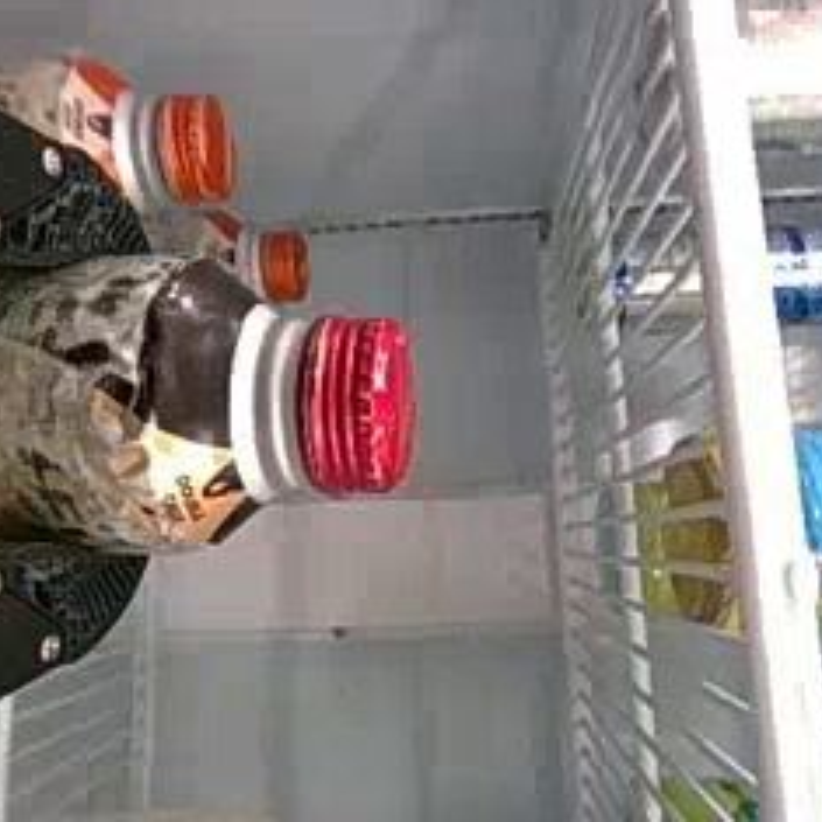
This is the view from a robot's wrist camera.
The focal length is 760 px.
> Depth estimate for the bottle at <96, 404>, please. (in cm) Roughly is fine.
approximately 14 cm
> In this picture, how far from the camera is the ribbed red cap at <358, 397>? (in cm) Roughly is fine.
approximately 15 cm
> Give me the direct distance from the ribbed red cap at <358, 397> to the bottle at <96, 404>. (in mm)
approximately 50 mm
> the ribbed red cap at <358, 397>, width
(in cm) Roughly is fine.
approximately 2 cm
